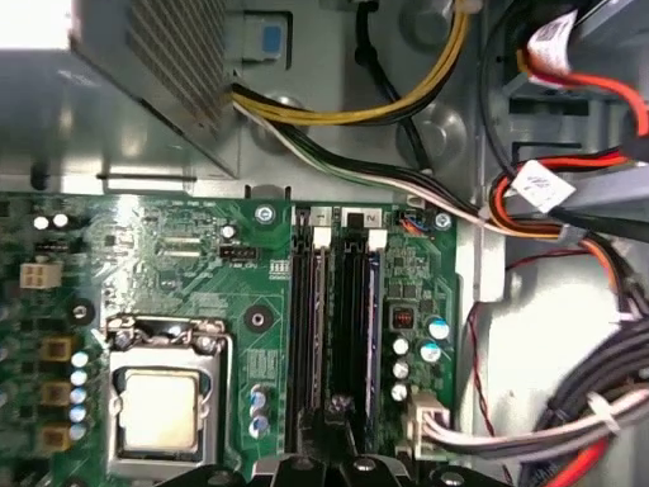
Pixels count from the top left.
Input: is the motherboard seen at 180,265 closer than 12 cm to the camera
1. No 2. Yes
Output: 1
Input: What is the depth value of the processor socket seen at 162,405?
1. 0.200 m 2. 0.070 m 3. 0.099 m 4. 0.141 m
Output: 1
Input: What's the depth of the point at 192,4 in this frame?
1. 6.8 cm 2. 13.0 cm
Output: 2
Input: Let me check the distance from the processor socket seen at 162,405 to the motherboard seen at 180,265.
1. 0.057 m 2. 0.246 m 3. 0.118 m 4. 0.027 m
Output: 1
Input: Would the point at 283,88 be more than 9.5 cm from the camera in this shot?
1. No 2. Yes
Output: 2
